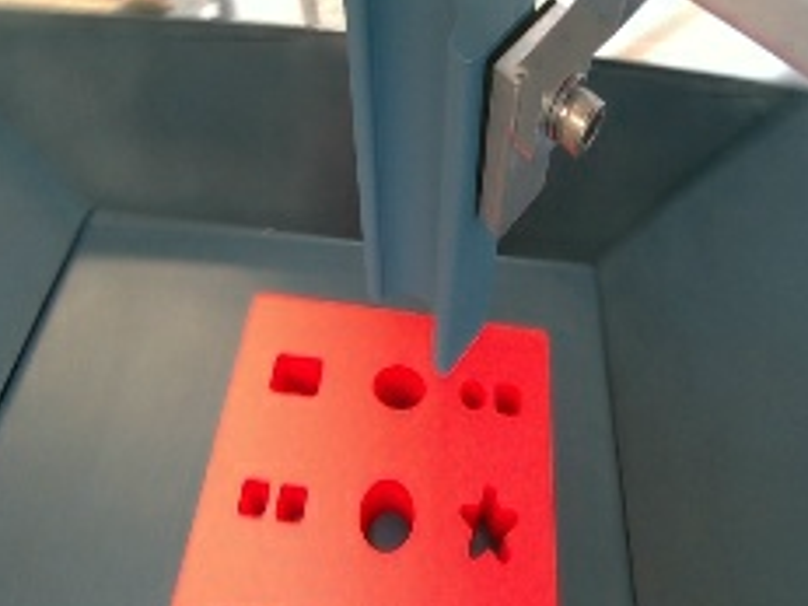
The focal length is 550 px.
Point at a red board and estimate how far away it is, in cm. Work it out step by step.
Location: (365, 516)
Edges: (204, 490), (550, 490)
Size in the image = 550 − 204 = 346 px
Actual size ≈ 22.7 cm
Distance from the camera = focal length × actual size / size in the image = 550 × 22.7 / 346 = 36.1 cm
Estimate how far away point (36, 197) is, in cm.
48.9
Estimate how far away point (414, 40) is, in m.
0.131
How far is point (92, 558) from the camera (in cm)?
37.9
